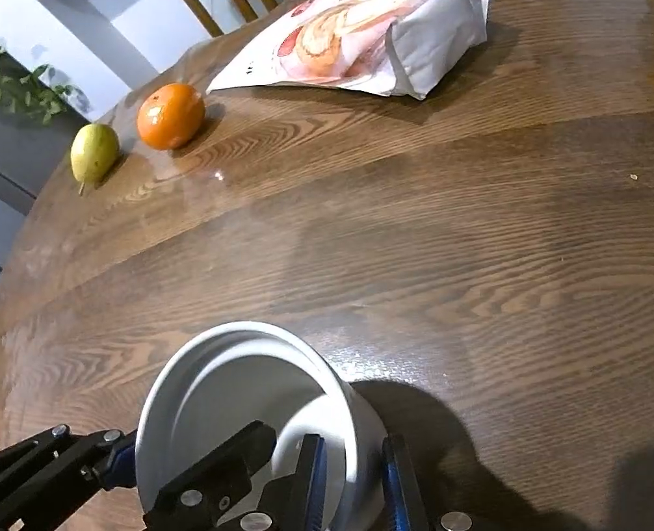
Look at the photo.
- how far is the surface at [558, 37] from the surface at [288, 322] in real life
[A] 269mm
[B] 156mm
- A
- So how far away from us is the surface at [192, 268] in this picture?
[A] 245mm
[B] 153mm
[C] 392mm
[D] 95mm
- A
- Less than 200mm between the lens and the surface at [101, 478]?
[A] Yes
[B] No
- A
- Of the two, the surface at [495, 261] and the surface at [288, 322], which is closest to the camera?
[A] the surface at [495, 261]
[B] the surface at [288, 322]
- A
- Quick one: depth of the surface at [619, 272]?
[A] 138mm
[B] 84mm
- A
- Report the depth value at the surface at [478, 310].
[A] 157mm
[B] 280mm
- A
